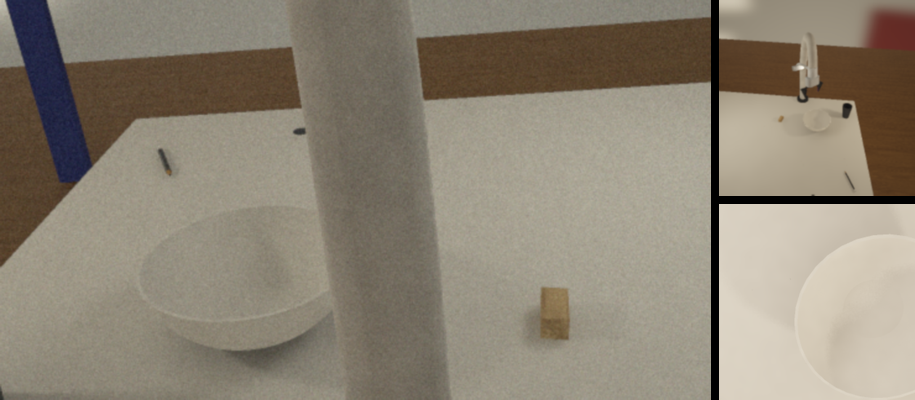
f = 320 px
Distance between the point at (777, 371) and the point at (846, 205) please
Give it in cm. Write numbers in words. twenty-two centimetres
Distance between the point at (812, 223) and the point at (825, 277) please
Give it in cm. Write numbers in words. six centimetres
Distance between the point at (887, 237) and the point at (827, 344) please
Give it in cm. Write numbers in words. fourteen centimetres
